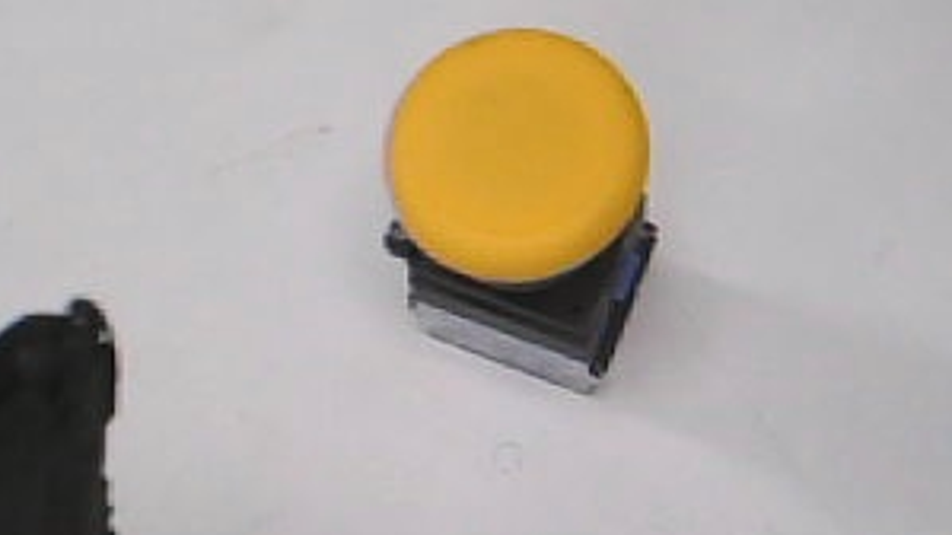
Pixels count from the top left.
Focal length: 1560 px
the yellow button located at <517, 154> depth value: 22.2 cm
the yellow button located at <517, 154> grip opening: 3.7 cm
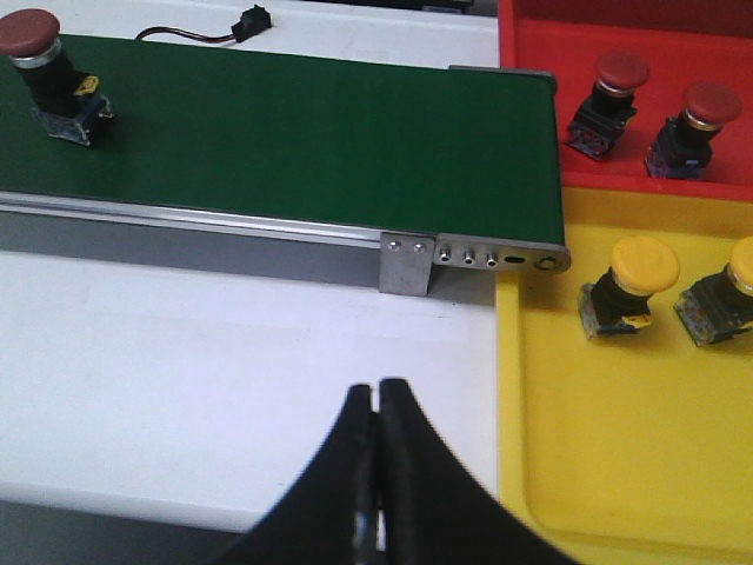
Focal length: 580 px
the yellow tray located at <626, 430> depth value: 35.2 cm
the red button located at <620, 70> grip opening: 3.5 cm
